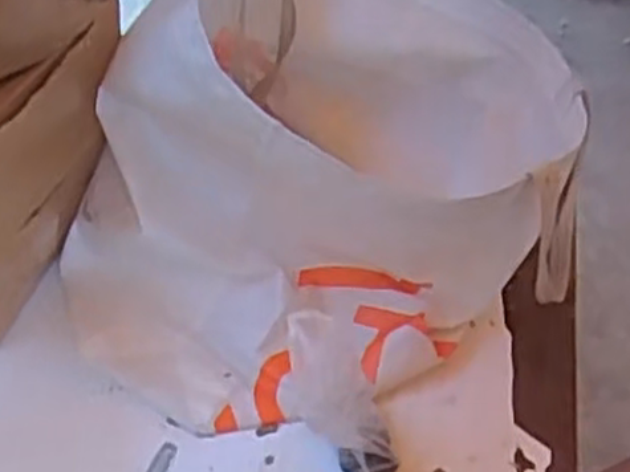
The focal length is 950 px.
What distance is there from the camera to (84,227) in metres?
0.77

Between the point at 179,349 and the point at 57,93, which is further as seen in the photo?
the point at 179,349

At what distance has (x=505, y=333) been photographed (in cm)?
79.5

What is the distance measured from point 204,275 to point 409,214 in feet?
0.62

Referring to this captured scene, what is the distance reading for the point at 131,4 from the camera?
8.426ft

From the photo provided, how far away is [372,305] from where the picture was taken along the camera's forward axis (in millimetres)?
771

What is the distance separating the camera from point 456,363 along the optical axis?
29.89 inches

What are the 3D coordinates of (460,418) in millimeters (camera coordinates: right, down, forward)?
(111, 140, 734)

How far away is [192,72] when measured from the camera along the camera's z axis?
64.7 centimetres

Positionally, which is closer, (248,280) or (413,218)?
(413,218)

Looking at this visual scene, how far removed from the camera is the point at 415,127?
0.86m

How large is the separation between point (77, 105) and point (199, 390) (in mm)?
234

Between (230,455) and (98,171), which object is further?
(98,171)

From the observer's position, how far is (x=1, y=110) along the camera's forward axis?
616 mm

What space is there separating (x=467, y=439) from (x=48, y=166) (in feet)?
1.23

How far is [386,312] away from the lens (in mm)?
767

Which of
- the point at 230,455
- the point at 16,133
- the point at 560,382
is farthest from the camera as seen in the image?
the point at 560,382

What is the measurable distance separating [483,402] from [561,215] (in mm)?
155

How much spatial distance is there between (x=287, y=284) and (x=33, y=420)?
8.60 inches

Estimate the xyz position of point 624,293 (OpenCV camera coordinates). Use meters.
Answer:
(0.594, 0.114, 1.890)

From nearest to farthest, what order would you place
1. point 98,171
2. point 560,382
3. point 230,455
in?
point 230,455, point 98,171, point 560,382

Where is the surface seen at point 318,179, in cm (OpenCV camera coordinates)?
(0.2, -3.6, 62.9)

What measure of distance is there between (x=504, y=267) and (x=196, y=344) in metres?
0.25
